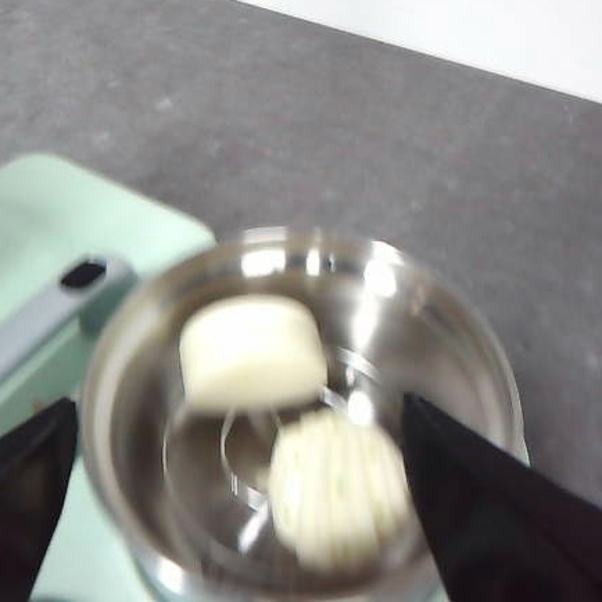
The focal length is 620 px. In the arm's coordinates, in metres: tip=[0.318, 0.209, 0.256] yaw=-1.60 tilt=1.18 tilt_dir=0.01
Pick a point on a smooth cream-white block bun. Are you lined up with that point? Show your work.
Smooth cream-white block bun: at (251, 355)
Going straight down, the gripper lands at: (267, 591)
Offset right in the image ≈ -0.004 m
Offset up in the image ≈ 0.088 m
Image right, in the arm's axes = (cos(yaw), sin(yaw)) = (cos(-1.60), sin(-1.60)) = (-0.029, -1.000)
Image up, in the arm's axes = (-sin(yaw), cos(yaw)) = (1.000, -0.029)
Move = offset right × image right + offset up × image up = -0.004 × (-0.029, -1.000) + 0.088 × (1.000, -0.029) = (0.088, 0.001) m
Target = tip + move = (0.318, 0.209) + (0.088, 0.001) = (0.406, 0.210) m
Distance to move = √(0.088² + 0.001²) = 0.088 m
Lined up (within 0.02 m)? 0.088 ≥ 0.02, so no
